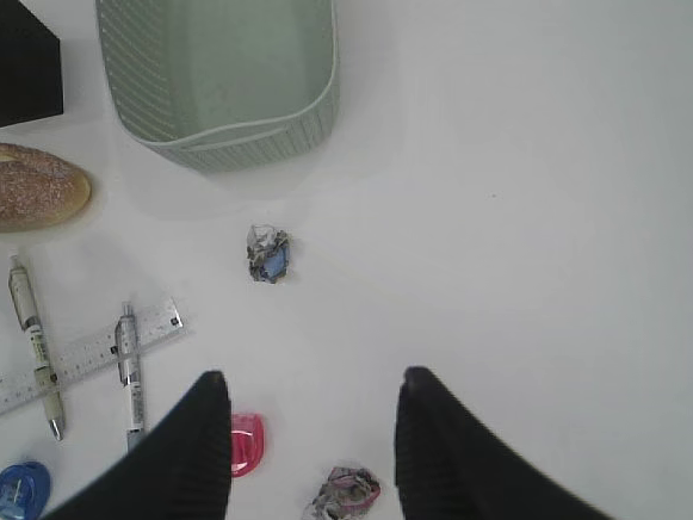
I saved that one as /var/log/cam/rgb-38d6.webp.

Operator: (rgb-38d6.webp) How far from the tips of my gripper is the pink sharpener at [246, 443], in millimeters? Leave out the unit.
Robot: 301
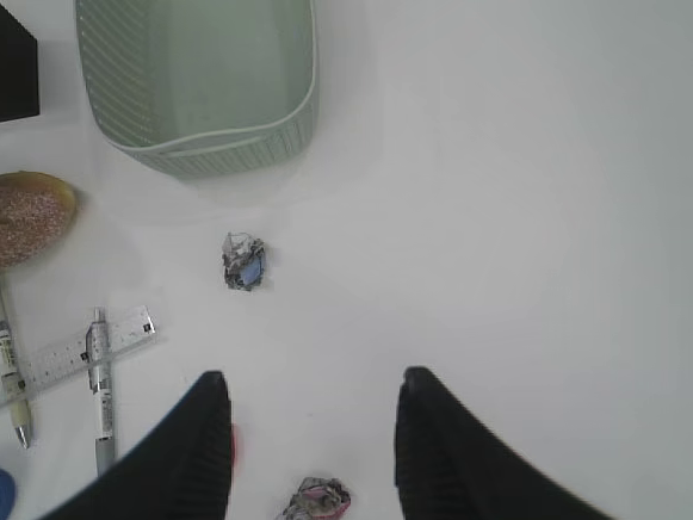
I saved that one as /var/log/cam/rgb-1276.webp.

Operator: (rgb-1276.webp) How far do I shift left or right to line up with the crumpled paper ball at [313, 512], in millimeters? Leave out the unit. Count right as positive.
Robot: 5
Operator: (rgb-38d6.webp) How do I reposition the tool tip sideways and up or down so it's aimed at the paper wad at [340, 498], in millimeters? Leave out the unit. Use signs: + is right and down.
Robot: (23, 221)
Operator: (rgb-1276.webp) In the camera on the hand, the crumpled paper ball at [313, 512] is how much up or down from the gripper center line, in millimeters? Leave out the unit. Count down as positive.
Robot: 227
